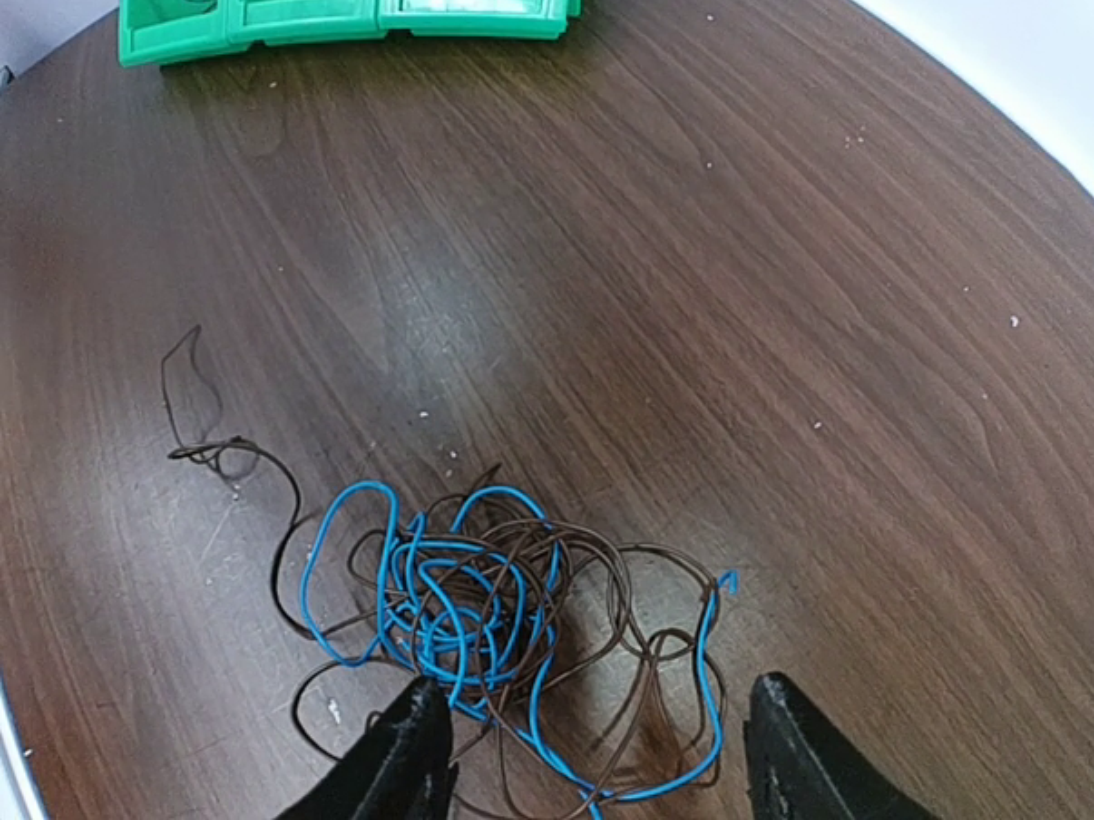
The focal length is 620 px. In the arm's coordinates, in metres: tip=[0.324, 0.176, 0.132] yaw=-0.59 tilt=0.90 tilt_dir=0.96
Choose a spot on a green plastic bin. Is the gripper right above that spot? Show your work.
Green plastic bin: pixel (329, 4)
Where the gripper would land: (595, 693)
Offset right in the image ≈ -0.164 m
Offset up in the image ≈ 0.373 m
Image right, in the arm's axes = (cos(yaw), sin(yaw)) = (cos(-0.59), sin(-0.59)) = (0.831, -0.556)
Image up, in the arm's axes = (-sin(yaw), cos(yaw)) = (0.556, 0.831)
Move = offset right × image right + offset up × image up = -0.164 × (0.831, -0.556) + 0.373 × (0.556, 0.831) = (0.071, 0.401) m
New position = tip + move = (0.324, 0.176) + (0.071, 0.401) = (0.395, 0.577) m
Length of the move = √(0.071² + 0.401²) = 0.407 m
Lined up (within 0.02 m)? 0.407 ≥ 0.02, so no
